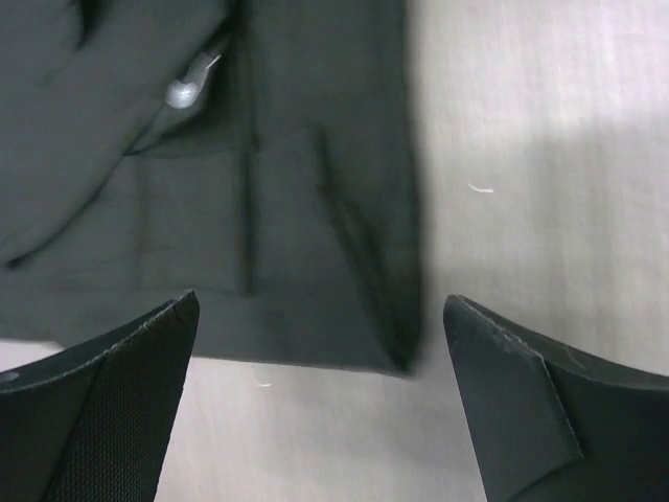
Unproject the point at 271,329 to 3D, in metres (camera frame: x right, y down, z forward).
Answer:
(-0.031, 0.037, 0.198)

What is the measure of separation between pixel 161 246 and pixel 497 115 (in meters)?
0.187

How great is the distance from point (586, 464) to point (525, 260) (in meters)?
0.075

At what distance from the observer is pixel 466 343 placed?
13.0 cm

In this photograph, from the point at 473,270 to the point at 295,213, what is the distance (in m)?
0.079

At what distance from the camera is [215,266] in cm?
21.2

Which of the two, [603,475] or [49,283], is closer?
[603,475]

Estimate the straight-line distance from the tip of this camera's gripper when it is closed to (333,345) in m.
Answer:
0.038

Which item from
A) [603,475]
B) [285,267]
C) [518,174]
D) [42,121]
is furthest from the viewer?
[42,121]

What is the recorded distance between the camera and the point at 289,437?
20.2cm

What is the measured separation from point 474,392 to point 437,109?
0.312ft

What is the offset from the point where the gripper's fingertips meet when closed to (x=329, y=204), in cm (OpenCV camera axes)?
(0.1, -3.8, 2.1)

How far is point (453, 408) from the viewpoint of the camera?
15.5 cm

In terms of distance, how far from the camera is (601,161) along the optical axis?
0.396 feet

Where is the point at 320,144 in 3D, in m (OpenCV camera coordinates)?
(-0.006, -0.045, 0.169)

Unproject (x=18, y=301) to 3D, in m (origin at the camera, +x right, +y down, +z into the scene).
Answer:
(-0.258, 0.039, 0.330)

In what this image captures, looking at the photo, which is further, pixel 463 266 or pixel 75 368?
pixel 463 266

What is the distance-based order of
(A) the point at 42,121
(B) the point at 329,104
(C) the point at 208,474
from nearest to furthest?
(B) the point at 329,104 < (C) the point at 208,474 < (A) the point at 42,121

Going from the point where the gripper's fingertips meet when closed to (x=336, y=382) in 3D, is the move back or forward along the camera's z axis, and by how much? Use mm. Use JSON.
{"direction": "forward", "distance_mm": 33}

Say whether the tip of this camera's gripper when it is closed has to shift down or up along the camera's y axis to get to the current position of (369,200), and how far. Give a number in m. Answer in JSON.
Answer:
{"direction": "up", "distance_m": 0.039}

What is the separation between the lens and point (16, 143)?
30.1cm

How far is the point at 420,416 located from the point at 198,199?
14.9 centimetres

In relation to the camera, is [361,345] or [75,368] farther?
[361,345]

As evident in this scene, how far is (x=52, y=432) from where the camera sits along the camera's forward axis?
0.231 feet

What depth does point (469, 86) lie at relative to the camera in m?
0.137

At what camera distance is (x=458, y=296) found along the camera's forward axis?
5.74 inches

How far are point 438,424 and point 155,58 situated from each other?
0.221 meters
